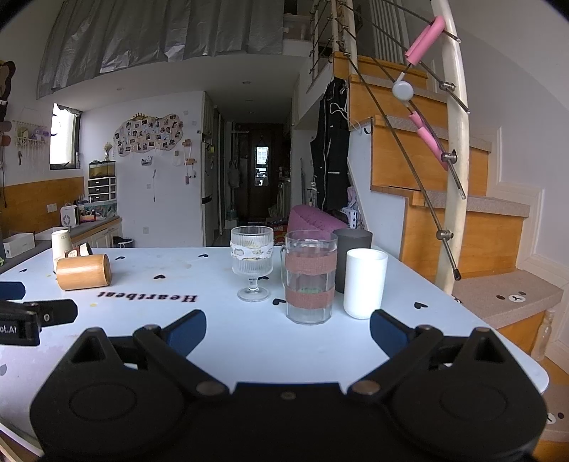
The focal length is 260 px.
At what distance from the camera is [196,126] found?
8.224 feet

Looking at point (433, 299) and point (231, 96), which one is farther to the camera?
point (231, 96)

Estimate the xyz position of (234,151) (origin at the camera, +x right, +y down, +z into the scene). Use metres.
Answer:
(-0.961, -1.640, 4.301)

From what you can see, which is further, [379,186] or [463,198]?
[379,186]

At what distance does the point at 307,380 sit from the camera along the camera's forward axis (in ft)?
0.839

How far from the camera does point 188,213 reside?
8.986 ft

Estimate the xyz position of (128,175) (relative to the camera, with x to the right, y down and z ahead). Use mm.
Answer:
(-1838, -811, 2516)

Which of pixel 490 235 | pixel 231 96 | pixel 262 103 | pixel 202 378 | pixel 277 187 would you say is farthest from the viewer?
pixel 277 187

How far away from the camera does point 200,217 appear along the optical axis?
2.767m

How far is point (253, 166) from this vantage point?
442.9 centimetres

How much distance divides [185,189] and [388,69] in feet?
7.570

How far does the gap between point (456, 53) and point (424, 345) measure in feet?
2.026

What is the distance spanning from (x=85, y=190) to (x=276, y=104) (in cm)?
263.5

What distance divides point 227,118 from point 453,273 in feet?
13.729

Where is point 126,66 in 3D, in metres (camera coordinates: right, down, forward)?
(-1.287, -1.415, 1.416)

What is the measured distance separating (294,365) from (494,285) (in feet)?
2.071

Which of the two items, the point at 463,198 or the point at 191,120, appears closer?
the point at 463,198

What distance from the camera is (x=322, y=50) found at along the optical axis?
6.001ft

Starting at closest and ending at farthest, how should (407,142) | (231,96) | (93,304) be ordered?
(93,304), (407,142), (231,96)

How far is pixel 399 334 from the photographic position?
0.098m

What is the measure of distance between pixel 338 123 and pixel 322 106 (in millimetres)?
310

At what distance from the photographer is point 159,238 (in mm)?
2766

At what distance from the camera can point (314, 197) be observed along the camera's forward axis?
178.2 cm
